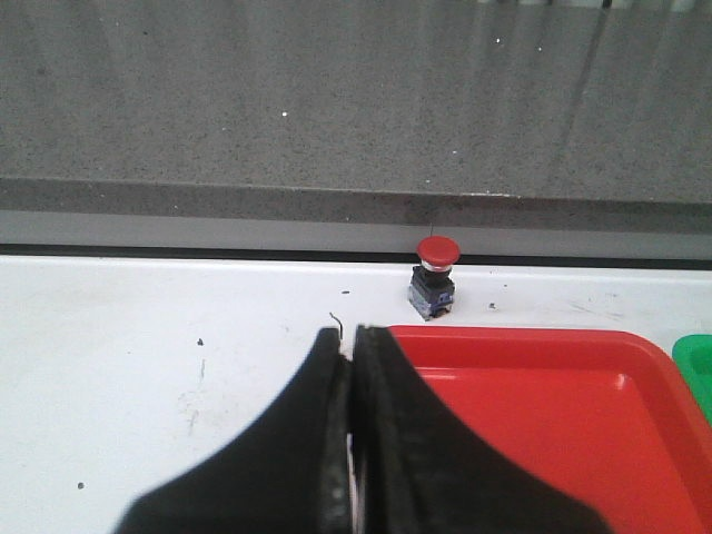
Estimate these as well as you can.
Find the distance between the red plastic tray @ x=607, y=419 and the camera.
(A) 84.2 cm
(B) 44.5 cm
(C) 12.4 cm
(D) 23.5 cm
B
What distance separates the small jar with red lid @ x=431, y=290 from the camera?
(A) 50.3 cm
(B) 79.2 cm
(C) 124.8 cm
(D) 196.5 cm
A
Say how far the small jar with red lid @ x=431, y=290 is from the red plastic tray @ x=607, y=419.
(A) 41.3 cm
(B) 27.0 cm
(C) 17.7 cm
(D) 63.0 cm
C
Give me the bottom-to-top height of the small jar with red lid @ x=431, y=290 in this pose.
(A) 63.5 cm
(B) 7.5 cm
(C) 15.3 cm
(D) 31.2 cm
B
